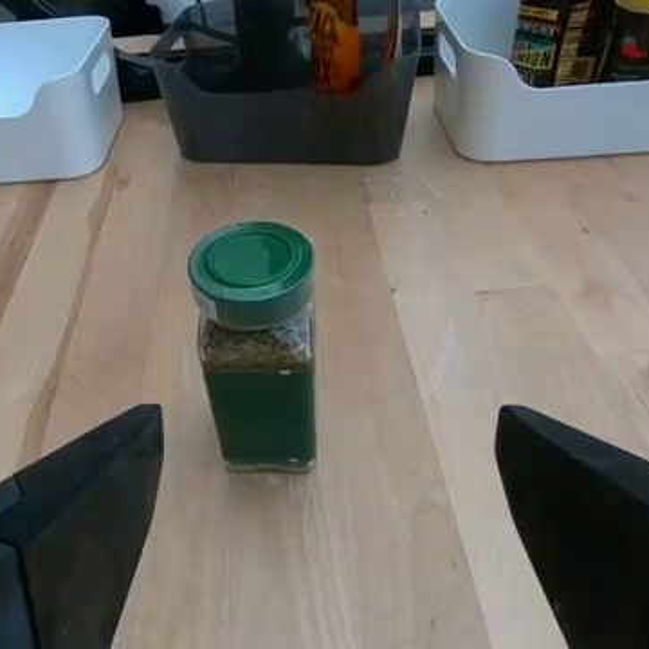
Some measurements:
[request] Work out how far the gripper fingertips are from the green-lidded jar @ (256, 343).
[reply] around 3.9 in
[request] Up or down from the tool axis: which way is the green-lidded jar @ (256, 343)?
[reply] down
